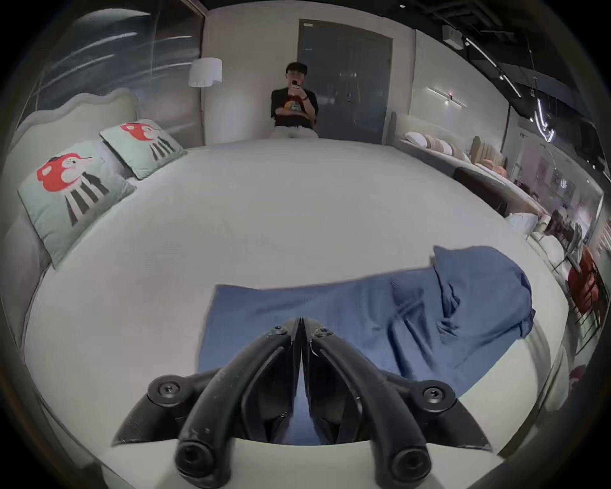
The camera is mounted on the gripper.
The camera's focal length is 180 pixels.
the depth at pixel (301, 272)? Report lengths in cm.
20.6
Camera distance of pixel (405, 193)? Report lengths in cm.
41.7
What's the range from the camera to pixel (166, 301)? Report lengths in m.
0.161
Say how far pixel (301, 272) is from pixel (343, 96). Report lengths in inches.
114.2
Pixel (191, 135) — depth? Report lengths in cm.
168.9
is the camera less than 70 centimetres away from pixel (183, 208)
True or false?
true
